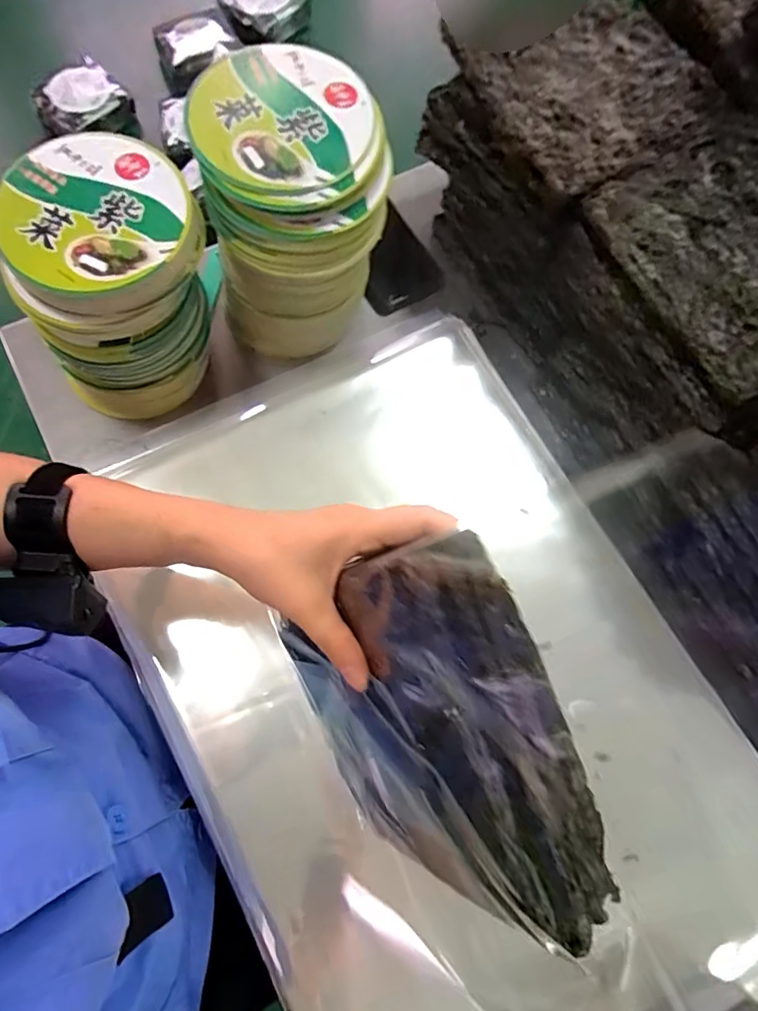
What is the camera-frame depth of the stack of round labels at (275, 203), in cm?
45.5
